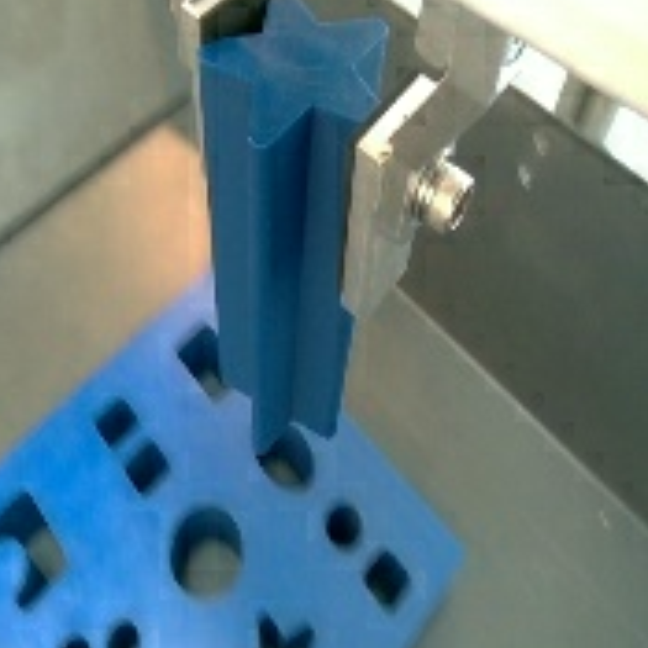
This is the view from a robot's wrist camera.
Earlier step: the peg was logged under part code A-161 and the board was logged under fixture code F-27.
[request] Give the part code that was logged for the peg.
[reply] A-161
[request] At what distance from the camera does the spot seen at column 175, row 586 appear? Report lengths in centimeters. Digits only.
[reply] 32.3
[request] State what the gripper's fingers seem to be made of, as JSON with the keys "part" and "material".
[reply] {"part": "gripper fingers", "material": "metal"}
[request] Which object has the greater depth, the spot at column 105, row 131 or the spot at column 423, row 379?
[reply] spot at column 105, row 131
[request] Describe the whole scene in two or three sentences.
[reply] A metal gripper holds a long blue star-shaped peg upright above a lighter blue board. The board has cut-out holes in various shapes, including round and square ones. Plain beige and grey surfaces surround it.
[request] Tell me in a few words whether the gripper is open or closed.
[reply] Closed around an object
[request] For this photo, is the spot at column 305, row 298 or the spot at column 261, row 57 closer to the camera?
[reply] spot at column 261, row 57
